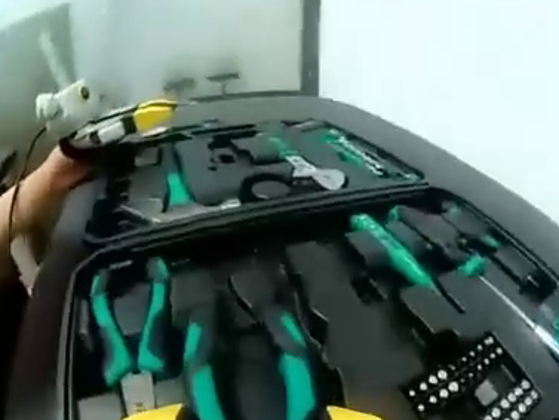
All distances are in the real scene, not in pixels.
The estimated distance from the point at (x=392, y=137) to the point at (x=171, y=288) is 21.2 inches.
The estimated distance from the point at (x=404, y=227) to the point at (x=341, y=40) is 32.0 inches.
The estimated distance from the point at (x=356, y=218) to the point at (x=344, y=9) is 32.6 inches.
